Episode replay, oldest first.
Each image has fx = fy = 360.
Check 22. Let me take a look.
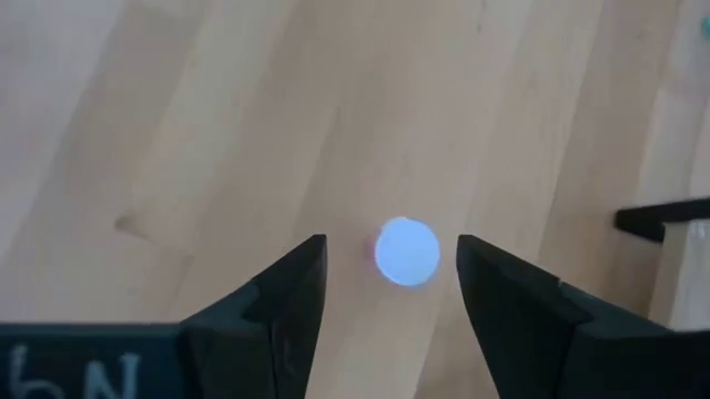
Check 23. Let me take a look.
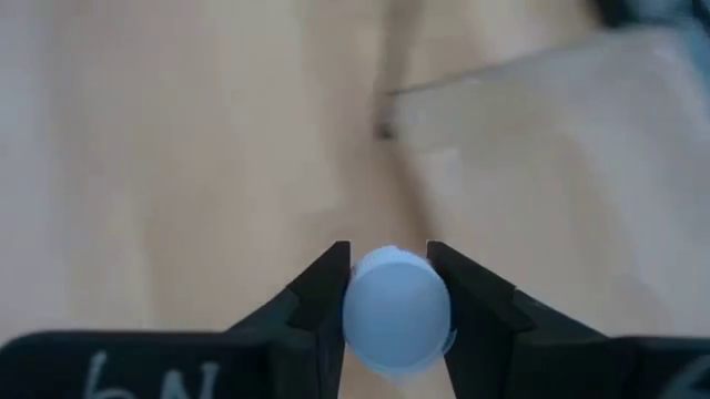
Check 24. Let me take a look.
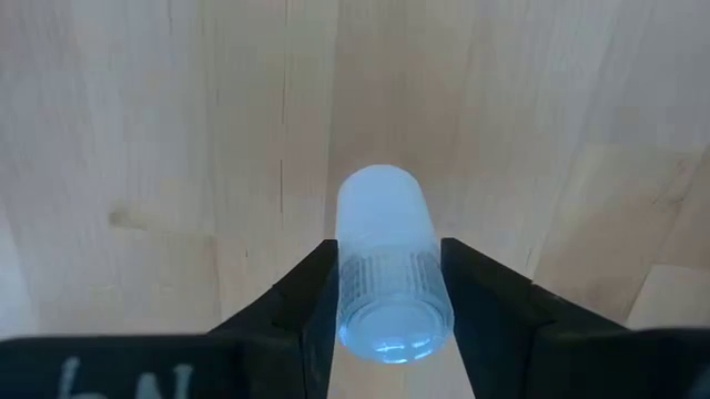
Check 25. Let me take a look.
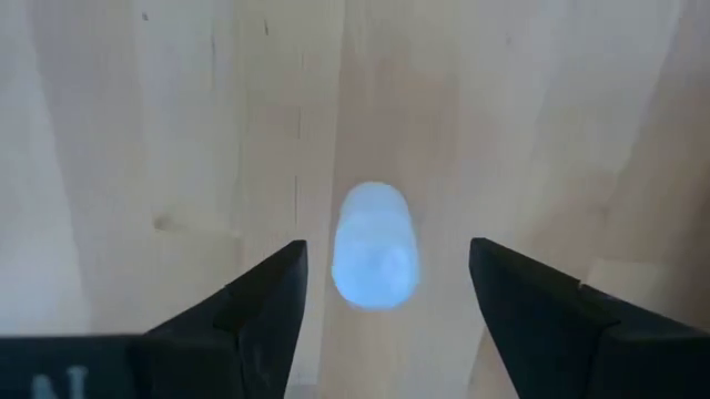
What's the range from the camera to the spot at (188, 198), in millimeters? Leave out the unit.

189

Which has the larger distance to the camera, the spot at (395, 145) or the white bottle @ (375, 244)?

spot at (395, 145)

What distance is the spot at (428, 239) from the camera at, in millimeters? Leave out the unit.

191

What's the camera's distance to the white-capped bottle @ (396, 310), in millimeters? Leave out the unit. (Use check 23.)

83

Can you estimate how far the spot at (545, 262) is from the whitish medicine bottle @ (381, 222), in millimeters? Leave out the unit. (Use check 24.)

91

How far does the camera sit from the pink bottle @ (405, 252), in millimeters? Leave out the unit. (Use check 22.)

147

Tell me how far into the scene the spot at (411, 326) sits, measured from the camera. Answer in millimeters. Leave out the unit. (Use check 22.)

203

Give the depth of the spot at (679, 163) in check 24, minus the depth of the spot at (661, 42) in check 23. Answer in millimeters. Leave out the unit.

-102

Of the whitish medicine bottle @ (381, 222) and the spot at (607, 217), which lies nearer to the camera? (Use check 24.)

whitish medicine bottle @ (381, 222)

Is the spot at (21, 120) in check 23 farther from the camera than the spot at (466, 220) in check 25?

yep

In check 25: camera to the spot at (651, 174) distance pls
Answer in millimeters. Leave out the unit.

174

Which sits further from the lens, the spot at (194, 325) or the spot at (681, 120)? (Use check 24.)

spot at (194, 325)

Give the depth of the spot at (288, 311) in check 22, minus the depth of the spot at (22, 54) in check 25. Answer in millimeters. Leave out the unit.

-96

